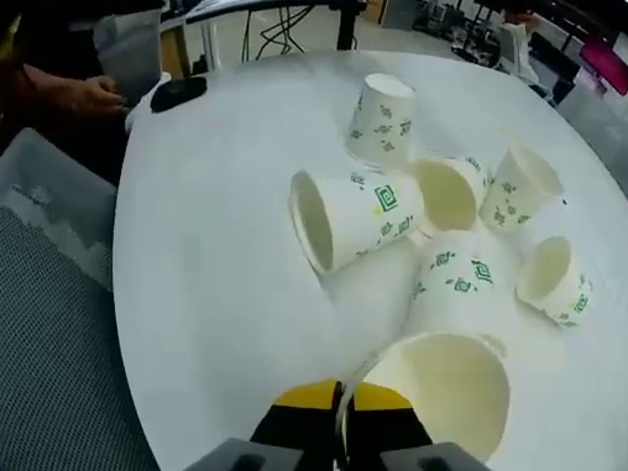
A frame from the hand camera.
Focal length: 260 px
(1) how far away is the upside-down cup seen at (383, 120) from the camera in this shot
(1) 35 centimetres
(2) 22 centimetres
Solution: (2) 22 centimetres
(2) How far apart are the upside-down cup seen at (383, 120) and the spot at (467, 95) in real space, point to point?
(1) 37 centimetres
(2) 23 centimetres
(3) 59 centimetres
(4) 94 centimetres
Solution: (1) 37 centimetres
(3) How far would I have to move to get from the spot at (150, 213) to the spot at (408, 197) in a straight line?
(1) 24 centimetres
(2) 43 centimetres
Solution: (1) 24 centimetres
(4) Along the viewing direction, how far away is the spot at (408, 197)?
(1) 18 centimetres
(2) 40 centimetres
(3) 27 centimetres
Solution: (1) 18 centimetres
